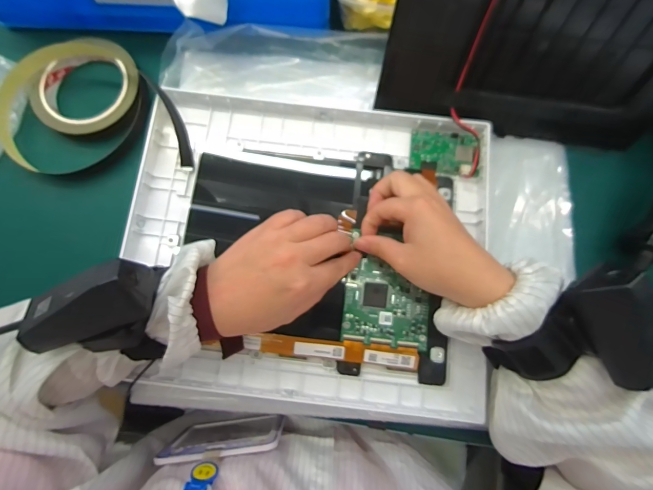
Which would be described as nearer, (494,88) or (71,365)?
(71,365)

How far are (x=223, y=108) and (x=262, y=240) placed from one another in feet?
0.506

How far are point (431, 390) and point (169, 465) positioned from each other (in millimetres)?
219

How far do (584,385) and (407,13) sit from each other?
0.913ft

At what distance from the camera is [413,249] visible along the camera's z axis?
232 millimetres

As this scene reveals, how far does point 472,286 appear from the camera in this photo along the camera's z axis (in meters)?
0.210

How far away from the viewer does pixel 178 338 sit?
0.204 metres

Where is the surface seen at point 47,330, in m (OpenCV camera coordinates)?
(-0.155, 0.047, 0.182)

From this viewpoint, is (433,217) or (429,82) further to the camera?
(429,82)

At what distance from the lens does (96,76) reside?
0.333 meters

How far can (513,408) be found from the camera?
21.9cm

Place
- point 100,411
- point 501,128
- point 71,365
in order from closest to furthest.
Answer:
point 71,365
point 100,411
point 501,128

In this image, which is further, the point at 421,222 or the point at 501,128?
the point at 501,128

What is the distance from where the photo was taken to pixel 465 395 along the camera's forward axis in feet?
0.882

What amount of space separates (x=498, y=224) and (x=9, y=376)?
37.6 centimetres

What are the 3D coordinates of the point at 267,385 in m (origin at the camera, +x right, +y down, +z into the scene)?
(-0.049, 0.115, 0.269)

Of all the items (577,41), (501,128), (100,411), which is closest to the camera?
(577,41)

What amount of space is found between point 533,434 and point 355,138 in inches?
10.37

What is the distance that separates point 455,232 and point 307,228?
10.2 centimetres

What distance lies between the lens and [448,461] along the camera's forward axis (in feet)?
1.314

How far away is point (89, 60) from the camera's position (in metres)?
0.330

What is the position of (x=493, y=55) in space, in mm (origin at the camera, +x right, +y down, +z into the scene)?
(132, -150, 259)

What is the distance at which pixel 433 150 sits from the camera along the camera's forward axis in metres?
0.306
